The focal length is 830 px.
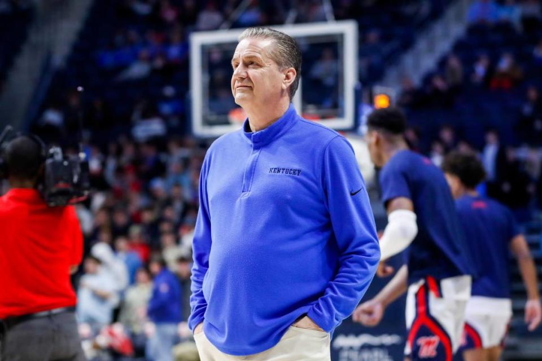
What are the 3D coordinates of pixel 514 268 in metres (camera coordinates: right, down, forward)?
(3.28, 1.18, 11.14)

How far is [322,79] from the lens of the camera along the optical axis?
9.17 m

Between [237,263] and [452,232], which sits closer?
[237,263]

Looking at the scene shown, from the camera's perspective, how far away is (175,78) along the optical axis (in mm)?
16750

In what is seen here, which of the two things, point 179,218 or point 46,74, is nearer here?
point 179,218

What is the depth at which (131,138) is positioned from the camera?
15672 millimetres

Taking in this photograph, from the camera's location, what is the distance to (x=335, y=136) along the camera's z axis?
3.10 m

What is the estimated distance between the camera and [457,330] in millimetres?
4688

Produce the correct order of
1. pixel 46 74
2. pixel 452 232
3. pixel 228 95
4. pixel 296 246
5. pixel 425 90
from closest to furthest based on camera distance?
pixel 296 246
pixel 452 232
pixel 228 95
pixel 425 90
pixel 46 74

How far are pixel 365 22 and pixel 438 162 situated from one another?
19.0ft

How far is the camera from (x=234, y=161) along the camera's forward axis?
10.5 ft

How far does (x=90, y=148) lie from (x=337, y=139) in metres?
12.8

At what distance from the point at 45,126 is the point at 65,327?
41.5 feet

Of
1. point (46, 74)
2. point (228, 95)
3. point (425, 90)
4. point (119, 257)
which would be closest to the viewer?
point (228, 95)

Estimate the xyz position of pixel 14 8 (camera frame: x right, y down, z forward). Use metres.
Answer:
(-6.03, -4.06, 19.44)

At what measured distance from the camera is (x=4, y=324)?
419 cm

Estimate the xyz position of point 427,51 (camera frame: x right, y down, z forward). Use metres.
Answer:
(2.99, -2.47, 15.77)

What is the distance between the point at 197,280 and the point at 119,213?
32.5 feet

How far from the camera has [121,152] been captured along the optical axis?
15.0m

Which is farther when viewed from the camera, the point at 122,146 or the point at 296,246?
the point at 122,146

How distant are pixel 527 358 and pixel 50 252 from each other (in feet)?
21.9

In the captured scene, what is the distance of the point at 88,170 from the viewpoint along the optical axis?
14.7ft

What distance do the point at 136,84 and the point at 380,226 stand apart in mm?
10992
